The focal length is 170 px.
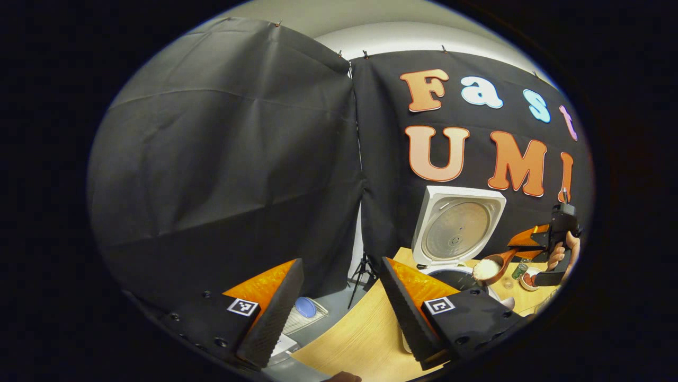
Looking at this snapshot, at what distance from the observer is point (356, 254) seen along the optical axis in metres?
1.24

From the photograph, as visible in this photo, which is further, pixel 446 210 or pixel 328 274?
pixel 328 274

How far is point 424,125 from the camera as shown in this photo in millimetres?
733

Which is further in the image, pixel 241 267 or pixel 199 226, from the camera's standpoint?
pixel 241 267

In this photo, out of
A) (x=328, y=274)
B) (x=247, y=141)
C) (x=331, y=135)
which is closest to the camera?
(x=247, y=141)

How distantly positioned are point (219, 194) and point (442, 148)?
3.017ft

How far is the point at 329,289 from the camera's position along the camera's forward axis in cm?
107.9

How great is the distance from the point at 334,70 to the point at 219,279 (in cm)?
125.9

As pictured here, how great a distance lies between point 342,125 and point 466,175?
0.70 meters

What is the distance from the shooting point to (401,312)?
0.251ft

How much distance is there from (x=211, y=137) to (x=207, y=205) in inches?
7.57

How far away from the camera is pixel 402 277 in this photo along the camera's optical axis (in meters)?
0.11

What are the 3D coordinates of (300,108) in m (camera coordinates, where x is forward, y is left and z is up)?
(0.572, 0.149, 0.375)

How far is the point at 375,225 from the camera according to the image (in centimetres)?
105.7

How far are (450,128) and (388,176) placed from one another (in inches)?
18.73

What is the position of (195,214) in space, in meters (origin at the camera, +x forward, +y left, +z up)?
(0.301, 0.350, -0.057)

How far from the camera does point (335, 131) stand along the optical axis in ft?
2.55

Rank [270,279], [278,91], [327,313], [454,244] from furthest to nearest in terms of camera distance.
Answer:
1. [327,313]
2. [278,91]
3. [454,244]
4. [270,279]

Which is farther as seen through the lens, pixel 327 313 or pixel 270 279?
pixel 327 313

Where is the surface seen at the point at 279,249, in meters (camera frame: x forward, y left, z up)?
(0.572, 0.219, -0.234)

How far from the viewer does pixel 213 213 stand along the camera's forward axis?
346 millimetres

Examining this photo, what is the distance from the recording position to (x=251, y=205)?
1.466ft

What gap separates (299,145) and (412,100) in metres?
0.69
